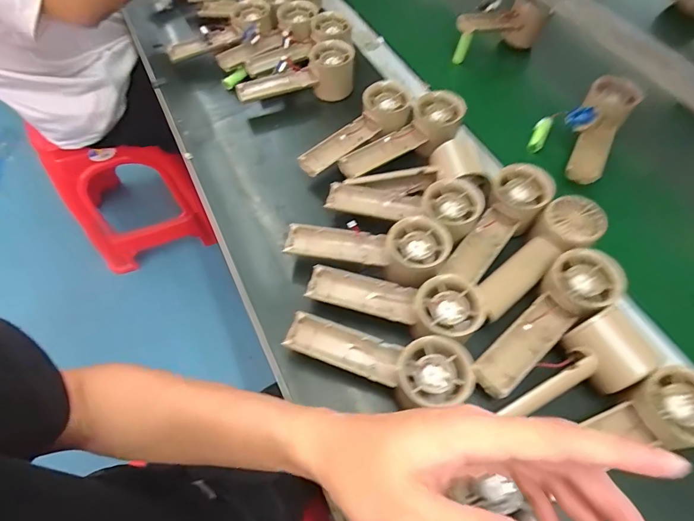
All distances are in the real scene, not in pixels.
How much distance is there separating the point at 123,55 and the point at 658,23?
103.7cm

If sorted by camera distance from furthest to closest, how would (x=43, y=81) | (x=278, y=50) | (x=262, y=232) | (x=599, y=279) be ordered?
(x=43, y=81)
(x=278, y=50)
(x=262, y=232)
(x=599, y=279)

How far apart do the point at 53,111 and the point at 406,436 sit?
95.1 centimetres

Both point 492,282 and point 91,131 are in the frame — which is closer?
point 492,282

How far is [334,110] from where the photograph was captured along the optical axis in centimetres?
56.7

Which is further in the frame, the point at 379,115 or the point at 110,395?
the point at 379,115

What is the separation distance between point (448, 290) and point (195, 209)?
41.16 inches

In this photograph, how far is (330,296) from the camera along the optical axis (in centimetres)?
38.3

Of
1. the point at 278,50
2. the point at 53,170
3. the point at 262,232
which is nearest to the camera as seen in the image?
the point at 262,232

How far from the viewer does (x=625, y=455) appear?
16.2 centimetres

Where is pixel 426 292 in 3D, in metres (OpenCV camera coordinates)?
(0.070, 0.029, 0.356)

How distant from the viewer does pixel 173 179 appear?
1.108 m

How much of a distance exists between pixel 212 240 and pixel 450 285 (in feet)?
3.580

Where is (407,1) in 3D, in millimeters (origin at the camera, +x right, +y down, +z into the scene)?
(186, -789, 1231)

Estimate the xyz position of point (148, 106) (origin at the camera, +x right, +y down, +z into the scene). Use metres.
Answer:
(-0.415, -0.322, 0.846)

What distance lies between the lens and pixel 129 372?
1.034 feet

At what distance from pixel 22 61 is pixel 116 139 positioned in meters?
0.206

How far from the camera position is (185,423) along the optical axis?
0.265 m

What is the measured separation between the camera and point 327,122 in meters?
0.569

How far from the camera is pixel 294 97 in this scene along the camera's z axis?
553 millimetres

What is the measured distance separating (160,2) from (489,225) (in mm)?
690

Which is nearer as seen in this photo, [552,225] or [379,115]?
[552,225]

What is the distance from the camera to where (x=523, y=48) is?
62.6 centimetres
